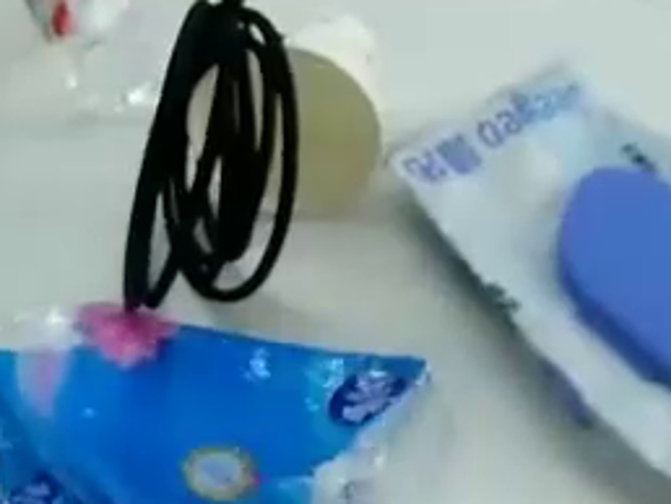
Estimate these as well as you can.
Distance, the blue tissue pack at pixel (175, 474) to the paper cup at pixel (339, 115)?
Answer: around 12.3cm
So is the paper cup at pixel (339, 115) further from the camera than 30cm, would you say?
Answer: no
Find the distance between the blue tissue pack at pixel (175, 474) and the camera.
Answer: around 11.7cm
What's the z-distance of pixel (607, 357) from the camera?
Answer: around 13.0cm
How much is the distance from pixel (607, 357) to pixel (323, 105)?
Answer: around 11.8cm
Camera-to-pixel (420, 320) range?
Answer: around 16.5cm
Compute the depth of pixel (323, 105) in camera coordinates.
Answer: around 18.0cm
